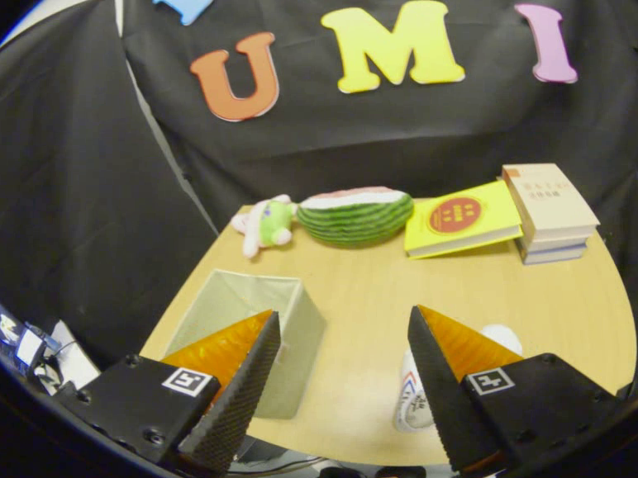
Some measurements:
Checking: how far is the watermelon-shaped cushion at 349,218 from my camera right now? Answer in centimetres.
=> 60.3 centimetres
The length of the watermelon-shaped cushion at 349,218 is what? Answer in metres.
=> 0.274 metres
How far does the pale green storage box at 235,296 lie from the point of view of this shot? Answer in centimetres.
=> 48.6 centimetres
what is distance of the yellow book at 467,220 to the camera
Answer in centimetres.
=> 55.5 centimetres
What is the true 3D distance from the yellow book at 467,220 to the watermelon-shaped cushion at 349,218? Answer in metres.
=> 0.268 metres
